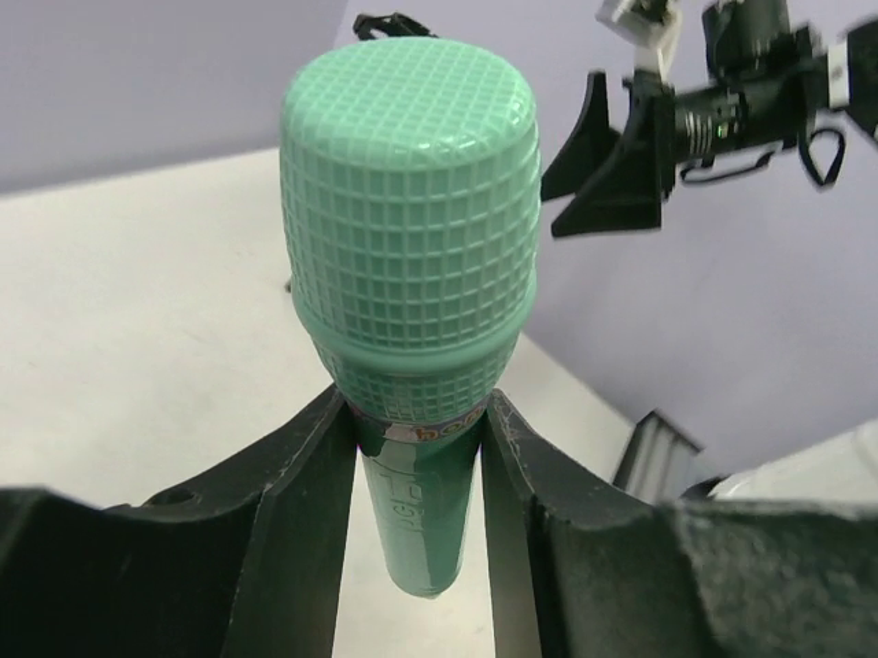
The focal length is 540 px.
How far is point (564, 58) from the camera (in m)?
0.686
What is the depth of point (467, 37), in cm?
73.3
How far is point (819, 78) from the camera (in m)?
0.359
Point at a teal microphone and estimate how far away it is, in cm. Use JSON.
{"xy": [409, 154], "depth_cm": 6.6}
